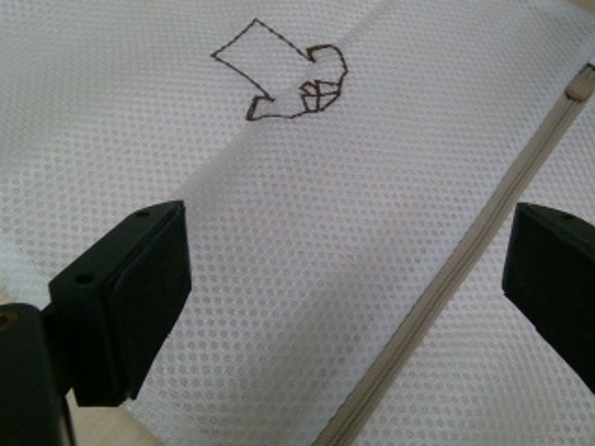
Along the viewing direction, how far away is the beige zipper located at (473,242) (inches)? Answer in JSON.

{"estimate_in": 7.1}

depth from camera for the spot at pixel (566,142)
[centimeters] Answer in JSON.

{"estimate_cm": 20.1}

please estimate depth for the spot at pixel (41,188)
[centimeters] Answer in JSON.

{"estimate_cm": 18.3}

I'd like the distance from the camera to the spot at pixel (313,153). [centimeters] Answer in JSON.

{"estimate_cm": 19.3}

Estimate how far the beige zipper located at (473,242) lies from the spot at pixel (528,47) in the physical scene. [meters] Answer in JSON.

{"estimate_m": 0.129}

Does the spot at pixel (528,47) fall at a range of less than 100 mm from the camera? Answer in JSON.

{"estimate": false}

